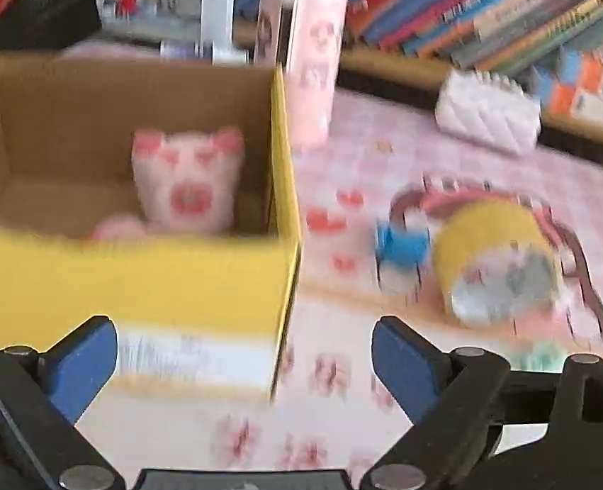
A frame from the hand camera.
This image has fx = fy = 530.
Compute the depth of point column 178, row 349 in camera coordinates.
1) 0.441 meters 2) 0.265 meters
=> 2
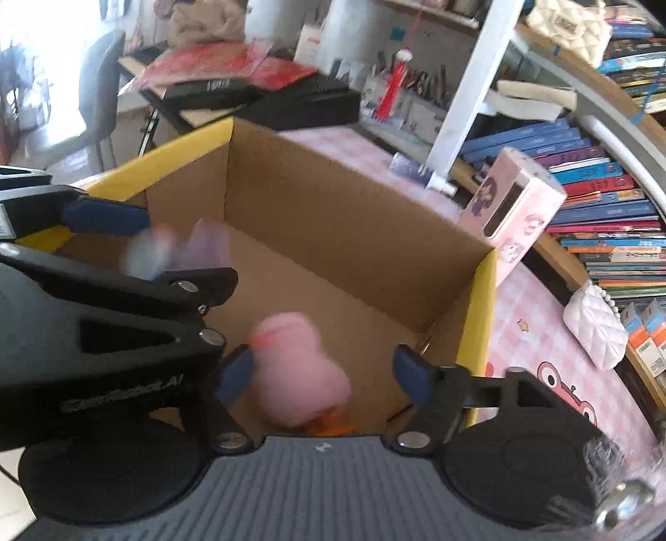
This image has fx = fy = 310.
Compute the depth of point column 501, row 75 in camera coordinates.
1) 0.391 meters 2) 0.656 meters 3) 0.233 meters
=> 1
